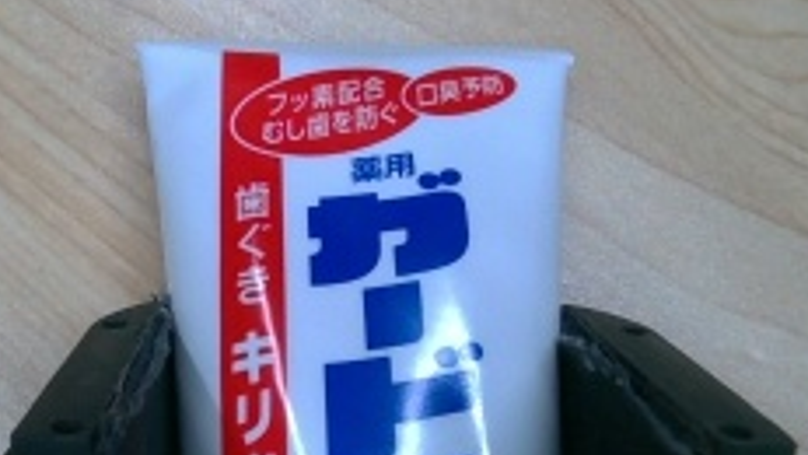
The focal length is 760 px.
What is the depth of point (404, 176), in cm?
9.5
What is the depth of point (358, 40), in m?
0.118
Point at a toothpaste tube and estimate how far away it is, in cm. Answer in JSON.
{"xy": [358, 162], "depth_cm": 9.5}
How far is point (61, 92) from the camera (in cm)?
11.3
